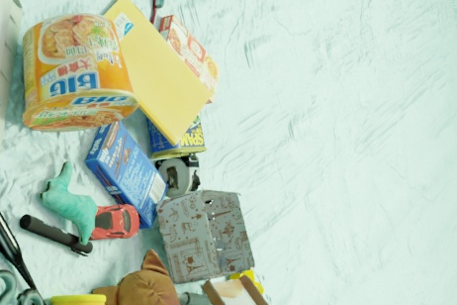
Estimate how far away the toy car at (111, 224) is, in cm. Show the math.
Edges: (94, 223), (140, 220)
Physical span parallel to the image plane: about 6.4 cm
Span in pixels = sqrt((140 - 94)^2 + (223 - 220)^2) = 46 px
Focal length: about 910 px
Distance from the camera = focal length * physical span / span in pixels = 910 * 6.4 / 46 = 126.6 cm
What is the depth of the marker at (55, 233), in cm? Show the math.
Edges: (20, 219), (91, 251)
Physical span parallel to the image plane: about 10.3 cm
Span in pixels = sqrt((91 - 20)^2 + (251 - 219)^2) = 78 px
Distance from the camera = focal length * physical span / span in pixels = 910 * 10.3 / 78 = 120.2 cm
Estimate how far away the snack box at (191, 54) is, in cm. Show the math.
Edges: (161, 17), (214, 96)
Physical span parallel to the image plane: about 15.6 cm
Span in pixels = sqrt((214 - 161)^2 + (96 - 17)^2) = 95 px
Distance from the camera = focal length * physical span / span in pixels = 910 * 15.6 / 95 = 149.4 cm
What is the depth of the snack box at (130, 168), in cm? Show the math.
Edges: (93, 138), (155, 216)
Physical span parallel to the image plane: about 14.5 cm
Span in pixels = sqrt((155 - 93)^2 + (216 - 138)^2) = 100 px
Distance from the camera = focal length * physical span / span in pixels = 910 * 14.5 / 100 = 131.9 cm
